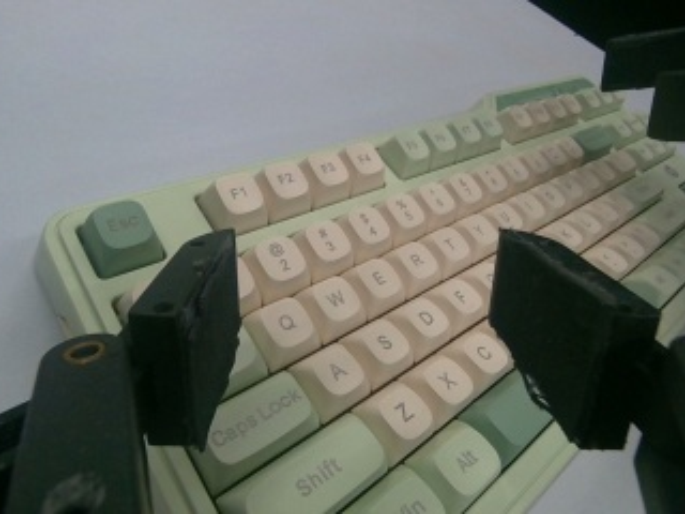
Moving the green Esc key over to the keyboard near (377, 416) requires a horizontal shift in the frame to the right.
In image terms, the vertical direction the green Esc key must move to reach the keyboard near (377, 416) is down.
